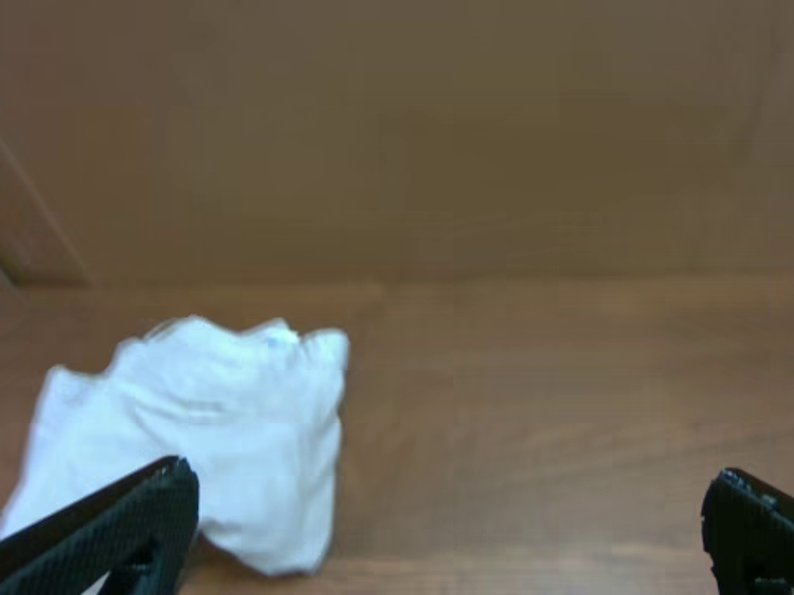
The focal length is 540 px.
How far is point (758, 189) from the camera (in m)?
0.66
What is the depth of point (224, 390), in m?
0.51
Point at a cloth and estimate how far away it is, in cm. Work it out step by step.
Location: (212, 395)
Opposite edges: (33, 419), (335, 454)
Size in the image = √((335 − 33)² + (454 − 419)²) = 304 px
Physical size ≈ 27.5 cm
Depth = focal length × physical size ÷ size in the image = 540 × 27.5 ÷ 304 = 48.8 cm
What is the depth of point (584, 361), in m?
0.61
